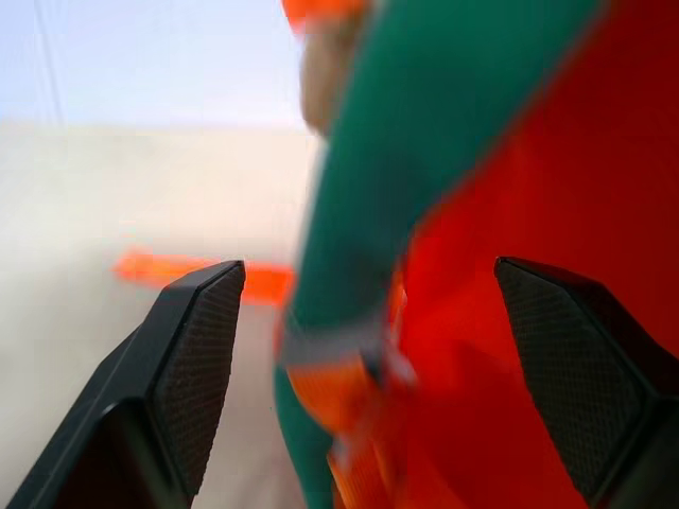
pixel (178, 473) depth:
64 mm
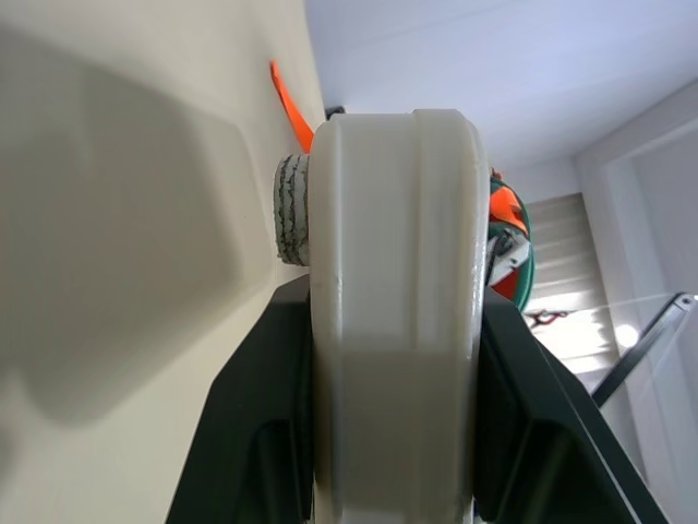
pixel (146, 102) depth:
125 mm
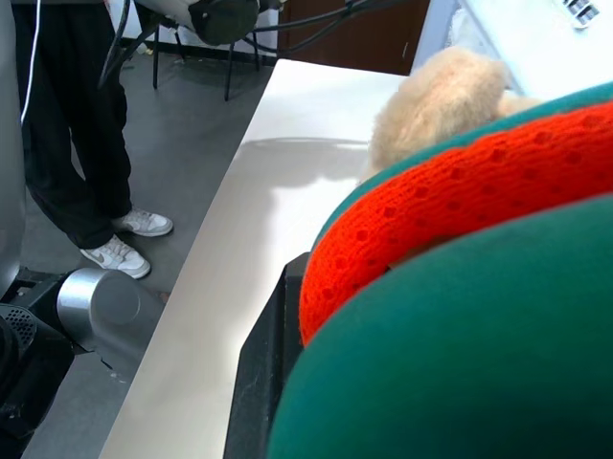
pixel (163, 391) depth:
230 mm
